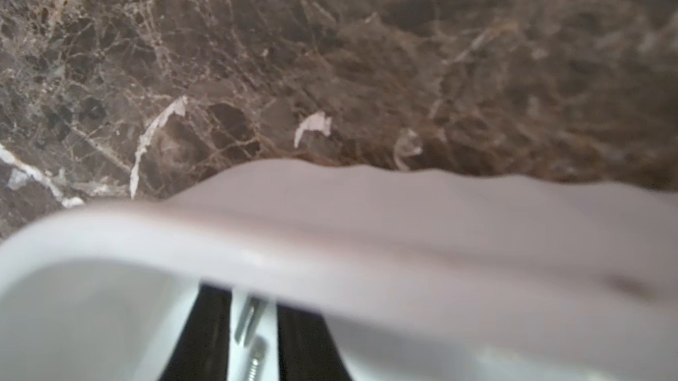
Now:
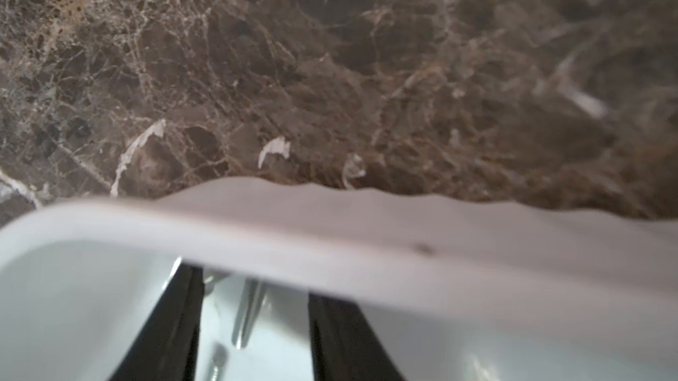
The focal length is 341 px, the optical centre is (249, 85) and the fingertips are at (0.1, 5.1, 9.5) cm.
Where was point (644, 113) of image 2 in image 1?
out of view
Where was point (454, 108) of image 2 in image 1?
[533, 72]
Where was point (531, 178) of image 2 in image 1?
[632, 152]
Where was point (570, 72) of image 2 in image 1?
out of view
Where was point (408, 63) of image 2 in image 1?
[476, 20]
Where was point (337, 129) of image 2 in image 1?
[388, 102]
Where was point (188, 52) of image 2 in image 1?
[209, 19]
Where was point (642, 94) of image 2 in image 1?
out of view
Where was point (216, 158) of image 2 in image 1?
[246, 138]
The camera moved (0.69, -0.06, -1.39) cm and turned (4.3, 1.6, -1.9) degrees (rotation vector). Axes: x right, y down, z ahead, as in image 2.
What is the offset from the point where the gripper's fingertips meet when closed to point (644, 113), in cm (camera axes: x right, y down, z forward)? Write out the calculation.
Match in image 1: out of view, so can't triangulate
Depth ≈ 8.1 cm
Right of the camera = (x - centre x) × depth / focal length = (644 - 249) × 8.1 / 341 = 9.4 cm
Down from the camera = (y - centre y) × depth / focal length = (113 - 85) × 8.1 / 341 = 0.7 cm
From the fingertips = (right, down, depth) - fingertips = (9.4, 0.7, 8.1) - (0.1, 5.1, 9.5) = (9.3, -4.4, -1.4) cm
Would the fingertips close on that exact spot? no
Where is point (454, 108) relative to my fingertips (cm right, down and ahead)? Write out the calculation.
Match in image 1: (533, 72)
Lens distortion: small
Corrected for the turn = (533, 72) rotated by (-4.3, -1.6, 1.9) degrees = (517, 107)
Shift in x = 517 - 454 = 63 px
Pixels from centre = 517 - 249 = 268 px
Depth = (focal length × move right - pixels from centre × move ahead) / shift = (341 × 0.69 - 268 × (-1.39)) / 63 = (235.29 - (-372.52)) / 63 = 607.81 / 63 = 9.6 cm
Right of the camera = (x - centre x) × depth / focal length = (454 - 249) × 9.6 / 341 = 5.8 cm
Down from the camera = (y - centre y) × depth / focal length = (108 - 85) × 9.6 / 341 = 0.6 cm
From the fingertips = (right, down, depth) - fingertips = (5.8, 0.6, 9.6) - (0.1, 5.1, 9.5) = (5.7, -4.5, 0.1) cm
Would the fingertips close on that exact spot? no
